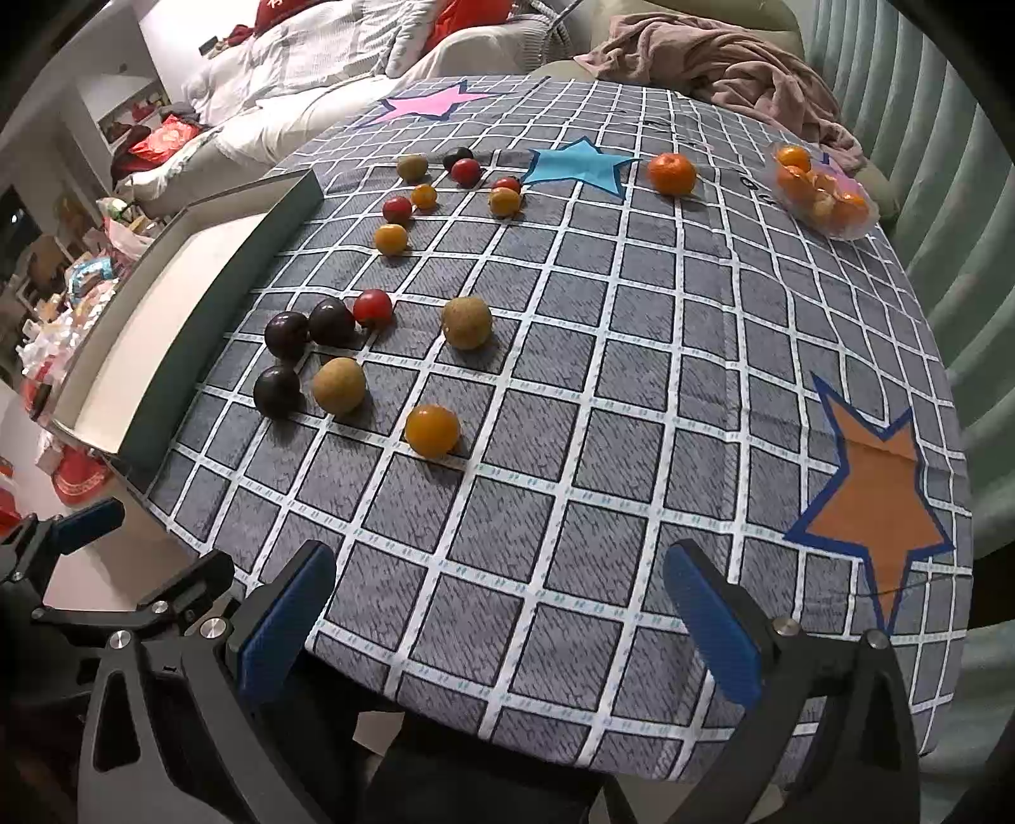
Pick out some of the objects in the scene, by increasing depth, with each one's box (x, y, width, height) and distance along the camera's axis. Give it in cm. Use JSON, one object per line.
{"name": "yellow cherry tomato", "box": [405, 404, 55, 55], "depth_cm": 15.5}
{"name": "brown round fruit", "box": [311, 357, 55, 59], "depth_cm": 16.6}
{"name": "dark purple round fruit", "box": [253, 365, 48, 53], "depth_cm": 17.4}
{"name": "brown round fruit", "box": [442, 296, 50, 54], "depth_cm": 17.6}
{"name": "dark purple round fruit", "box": [264, 311, 44, 49], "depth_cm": 18.9}
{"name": "dark purple round fruit", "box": [308, 297, 47, 50], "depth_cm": 19.2}
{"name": "red cherry tomato", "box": [353, 289, 40, 39], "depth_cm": 19.3}
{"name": "yellow cherry tomato", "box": [374, 224, 34, 31], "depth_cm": 22.3}
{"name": "yellow cherry tomato", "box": [488, 187, 33, 30], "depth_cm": 23.0}
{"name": "red cherry tomato", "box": [382, 196, 30, 28], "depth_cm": 24.0}
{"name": "yellow cherry tomato", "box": [410, 184, 28, 26], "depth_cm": 24.8}
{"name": "red cherry tomato", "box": [450, 158, 32, 30], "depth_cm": 25.7}
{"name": "brown round fruit", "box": [396, 154, 32, 29], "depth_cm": 27.0}

